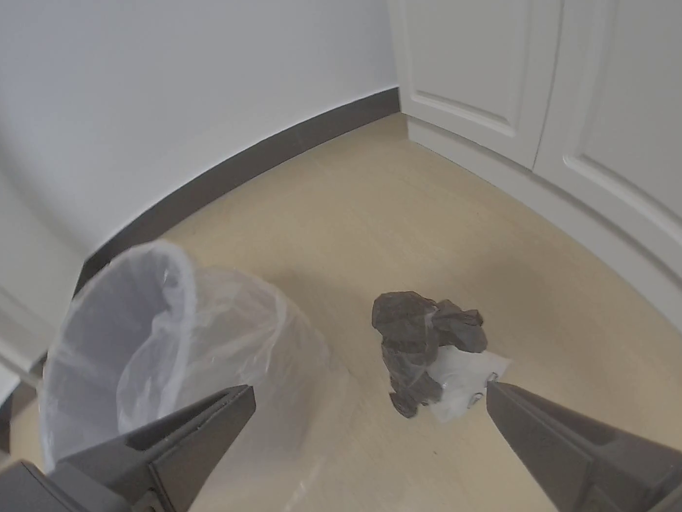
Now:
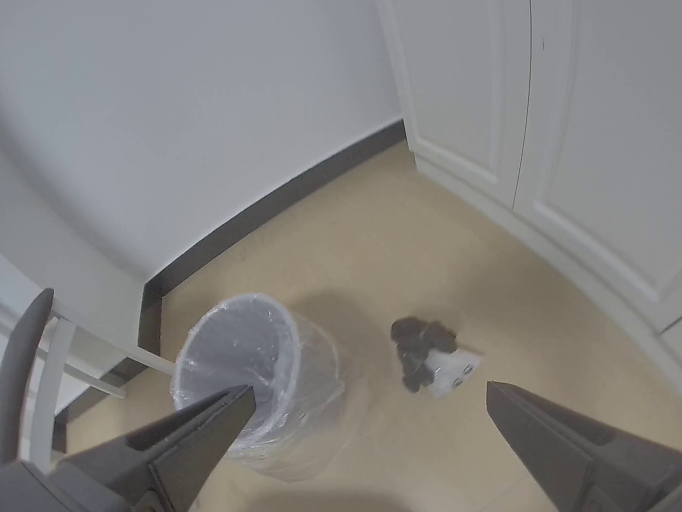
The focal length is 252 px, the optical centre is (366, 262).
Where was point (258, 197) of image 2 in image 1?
[220, 162]
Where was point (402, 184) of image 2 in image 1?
[391, 152]
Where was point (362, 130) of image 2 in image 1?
[348, 95]
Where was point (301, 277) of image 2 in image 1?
[259, 253]
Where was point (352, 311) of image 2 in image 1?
[321, 296]
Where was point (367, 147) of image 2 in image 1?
[352, 115]
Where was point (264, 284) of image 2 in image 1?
[213, 262]
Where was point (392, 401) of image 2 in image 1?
[373, 427]
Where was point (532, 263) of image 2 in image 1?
[557, 241]
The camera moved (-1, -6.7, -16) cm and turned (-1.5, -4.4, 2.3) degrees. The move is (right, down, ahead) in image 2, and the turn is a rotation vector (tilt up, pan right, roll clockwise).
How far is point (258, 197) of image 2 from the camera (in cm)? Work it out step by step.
Same point in image 1: (220, 162)
Lens distortion: too large to triangulate
Depth ≈ 82.8 cm
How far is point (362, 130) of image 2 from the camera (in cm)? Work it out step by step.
Same point in image 1: (348, 95)
Lens distortion: too large to triangulate
Depth ≈ 87.0 cm
